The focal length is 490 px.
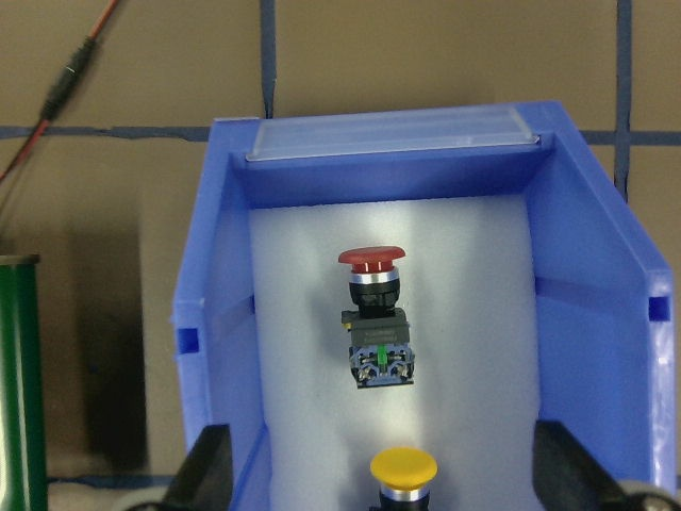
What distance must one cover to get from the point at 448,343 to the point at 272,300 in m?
0.115

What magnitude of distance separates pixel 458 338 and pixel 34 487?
0.855 feet

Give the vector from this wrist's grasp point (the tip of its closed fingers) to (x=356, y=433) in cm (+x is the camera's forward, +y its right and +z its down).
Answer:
(15.7, -0.3, 5.6)

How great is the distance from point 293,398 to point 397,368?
0.076 m

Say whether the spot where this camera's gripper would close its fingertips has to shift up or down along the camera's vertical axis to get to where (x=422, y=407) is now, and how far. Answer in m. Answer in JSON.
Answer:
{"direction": "down", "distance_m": 0.039}

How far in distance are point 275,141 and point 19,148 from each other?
19.0 cm

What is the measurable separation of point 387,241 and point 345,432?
0.125m

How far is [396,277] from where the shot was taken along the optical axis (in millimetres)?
283

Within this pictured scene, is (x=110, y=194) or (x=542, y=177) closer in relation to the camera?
(x=542, y=177)

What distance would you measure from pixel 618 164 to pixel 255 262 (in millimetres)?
250

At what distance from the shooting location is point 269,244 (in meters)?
0.312

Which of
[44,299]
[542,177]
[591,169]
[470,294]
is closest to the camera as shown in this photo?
[591,169]

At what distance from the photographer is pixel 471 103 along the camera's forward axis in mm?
330

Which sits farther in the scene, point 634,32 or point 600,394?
point 634,32

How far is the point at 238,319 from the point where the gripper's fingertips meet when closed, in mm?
126

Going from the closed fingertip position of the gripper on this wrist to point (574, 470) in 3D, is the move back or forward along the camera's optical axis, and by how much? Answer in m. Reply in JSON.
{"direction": "back", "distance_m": 0.041}

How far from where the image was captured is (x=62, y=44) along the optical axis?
0.328 meters

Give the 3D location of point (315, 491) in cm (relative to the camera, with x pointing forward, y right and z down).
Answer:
(31.8, -1.7, 15.1)

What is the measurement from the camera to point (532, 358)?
315mm

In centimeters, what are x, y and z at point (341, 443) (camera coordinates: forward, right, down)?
(31.7, -0.1, 12.0)

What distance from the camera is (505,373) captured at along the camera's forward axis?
0.316 metres

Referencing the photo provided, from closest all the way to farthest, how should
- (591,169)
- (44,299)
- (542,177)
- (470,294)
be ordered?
(591,169) → (542,177) → (470,294) → (44,299)

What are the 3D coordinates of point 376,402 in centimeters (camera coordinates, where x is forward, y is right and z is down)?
(31.6, 2.1, 9.4)

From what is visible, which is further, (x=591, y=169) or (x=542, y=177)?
(x=542, y=177)

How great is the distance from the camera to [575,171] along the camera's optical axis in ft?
0.825

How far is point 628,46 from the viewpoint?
0.329 meters

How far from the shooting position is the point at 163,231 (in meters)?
0.334
